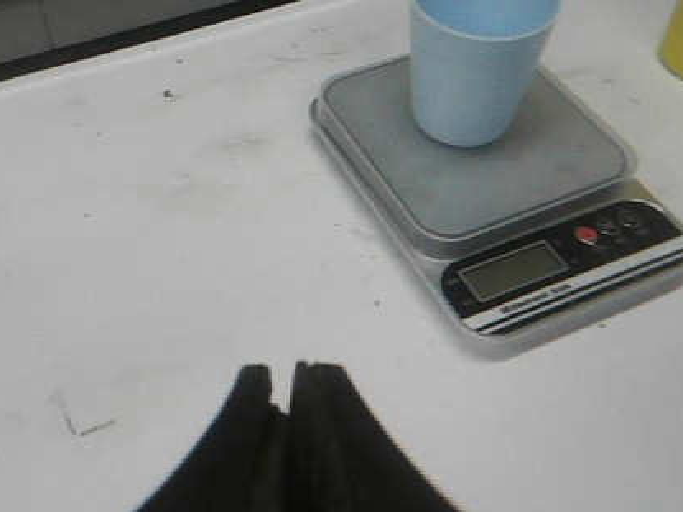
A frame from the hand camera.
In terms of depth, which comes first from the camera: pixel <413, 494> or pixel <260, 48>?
pixel <413, 494>
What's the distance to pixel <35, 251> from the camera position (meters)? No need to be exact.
0.45
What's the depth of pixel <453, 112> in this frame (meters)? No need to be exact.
0.44
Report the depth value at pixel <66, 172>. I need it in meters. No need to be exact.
0.48
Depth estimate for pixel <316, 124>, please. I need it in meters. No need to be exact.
0.49
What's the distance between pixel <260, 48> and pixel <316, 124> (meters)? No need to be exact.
0.11
